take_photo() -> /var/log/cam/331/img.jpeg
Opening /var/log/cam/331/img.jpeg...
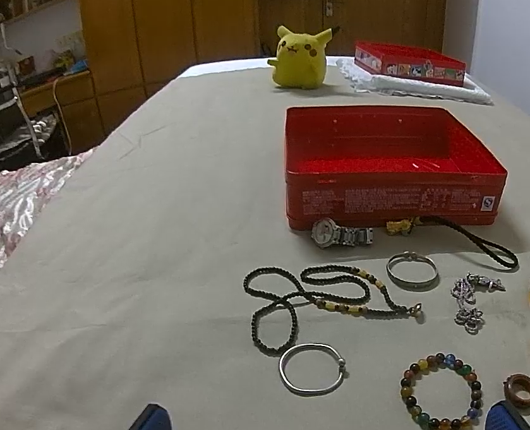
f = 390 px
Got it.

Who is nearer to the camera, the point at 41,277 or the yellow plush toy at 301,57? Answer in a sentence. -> From the camera's viewpoint, the closer of the point at 41,277 and the yellow plush toy at 301,57 is the point at 41,277.
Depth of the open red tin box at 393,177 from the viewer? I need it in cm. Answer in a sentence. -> Seen from the camera, the open red tin box at 393,177 lies at a depth of 37.8 cm.
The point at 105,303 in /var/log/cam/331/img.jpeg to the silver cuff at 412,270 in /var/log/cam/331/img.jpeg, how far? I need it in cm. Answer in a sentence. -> Measured in 3D, the distance from the point at 105,303 in /var/log/cam/331/img.jpeg to the silver cuff at 412,270 in /var/log/cam/331/img.jpeg is 29.9 cm.
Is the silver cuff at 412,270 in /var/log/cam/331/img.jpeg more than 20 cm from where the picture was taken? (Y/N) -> Y
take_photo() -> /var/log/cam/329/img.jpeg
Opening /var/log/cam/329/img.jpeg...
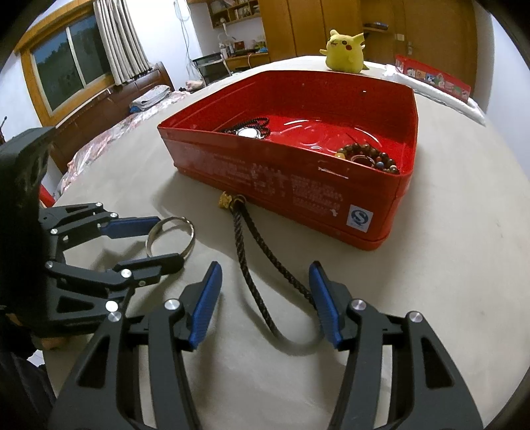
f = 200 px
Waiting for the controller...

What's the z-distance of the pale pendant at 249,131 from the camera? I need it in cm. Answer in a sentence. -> The range from the camera to the pale pendant at 249,131 is 23.1 cm.
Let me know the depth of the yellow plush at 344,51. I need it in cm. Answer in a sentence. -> The estimated depth of the yellow plush at 344,51 from the camera is 41.8 cm.
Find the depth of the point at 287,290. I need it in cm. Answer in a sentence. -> The point at 287,290 appears at a camera distance of 12.3 cm.
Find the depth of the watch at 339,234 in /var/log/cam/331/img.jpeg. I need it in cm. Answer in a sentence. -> By my estimate, the watch at 339,234 in /var/log/cam/331/img.jpeg is 38.1 cm from the camera.
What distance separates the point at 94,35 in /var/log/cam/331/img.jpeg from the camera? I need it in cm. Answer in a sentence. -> By my estimate, the point at 94,35 in /var/log/cam/331/img.jpeg is 215.0 cm from the camera.
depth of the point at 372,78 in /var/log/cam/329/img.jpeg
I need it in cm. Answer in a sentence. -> The point at 372,78 in /var/log/cam/329/img.jpeg appears at a camera distance of 20.4 cm.
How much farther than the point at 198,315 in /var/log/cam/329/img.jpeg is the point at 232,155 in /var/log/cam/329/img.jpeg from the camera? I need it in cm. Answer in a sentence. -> Relative to the point at 198,315 in /var/log/cam/329/img.jpeg, the point at 232,155 in /var/log/cam/329/img.jpeg is further back by 7.0 cm.
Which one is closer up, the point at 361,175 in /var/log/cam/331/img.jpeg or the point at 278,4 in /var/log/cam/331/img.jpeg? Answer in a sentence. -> Between the point at 361,175 in /var/log/cam/331/img.jpeg and the point at 278,4 in /var/log/cam/331/img.jpeg, the one closer to the camera is the point at 361,175 in /var/log/cam/331/img.jpeg.
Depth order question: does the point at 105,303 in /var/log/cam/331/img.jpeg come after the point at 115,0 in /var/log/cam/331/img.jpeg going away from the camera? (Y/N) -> N
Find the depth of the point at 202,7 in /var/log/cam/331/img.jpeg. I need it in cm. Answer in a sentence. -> The z-distance from the camera to the point at 202,7 in /var/log/cam/331/img.jpeg is 207.7 cm.
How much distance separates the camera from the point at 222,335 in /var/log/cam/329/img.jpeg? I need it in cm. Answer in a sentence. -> The point at 222,335 in /var/log/cam/329/img.jpeg has a depth from the camera of 10.9 cm.
